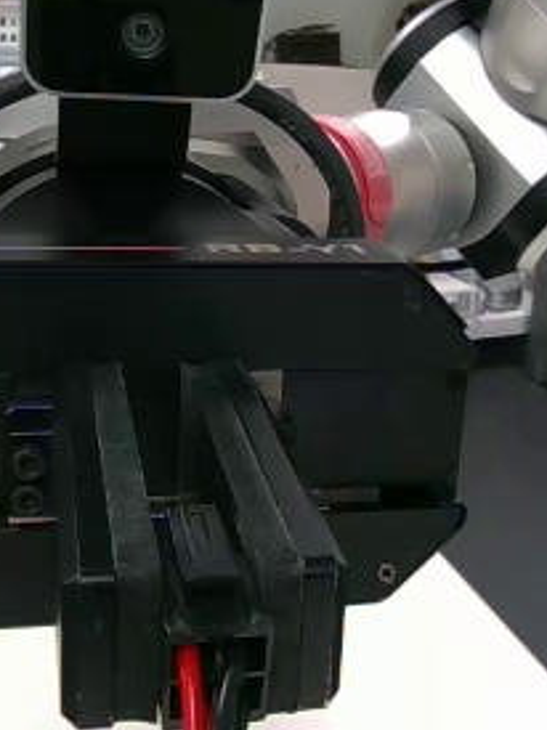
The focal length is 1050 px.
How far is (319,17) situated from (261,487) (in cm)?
307.2

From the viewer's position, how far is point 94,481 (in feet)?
0.432

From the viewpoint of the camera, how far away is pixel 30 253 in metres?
0.172

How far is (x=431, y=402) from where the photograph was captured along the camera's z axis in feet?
0.593

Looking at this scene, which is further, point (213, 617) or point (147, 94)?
point (147, 94)

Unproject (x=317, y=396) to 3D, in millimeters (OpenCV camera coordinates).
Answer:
(7, 5, 180)

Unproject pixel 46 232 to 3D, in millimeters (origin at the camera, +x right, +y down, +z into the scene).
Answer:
(-42, -25, 192)

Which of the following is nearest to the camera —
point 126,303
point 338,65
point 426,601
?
point 126,303

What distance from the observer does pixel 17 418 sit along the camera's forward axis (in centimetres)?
17.2

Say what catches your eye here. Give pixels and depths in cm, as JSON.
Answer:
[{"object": "black plug", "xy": [208, 550], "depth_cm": 11.9}]

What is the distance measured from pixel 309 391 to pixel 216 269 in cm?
2.7

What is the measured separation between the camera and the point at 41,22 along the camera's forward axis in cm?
18.1

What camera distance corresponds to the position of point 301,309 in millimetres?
174

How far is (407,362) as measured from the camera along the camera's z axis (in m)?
0.178

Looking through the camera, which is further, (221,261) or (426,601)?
(426,601)

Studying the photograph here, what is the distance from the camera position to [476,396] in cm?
318.6

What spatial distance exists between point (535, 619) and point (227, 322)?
205.2 centimetres

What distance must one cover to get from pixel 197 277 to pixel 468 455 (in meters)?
2.689
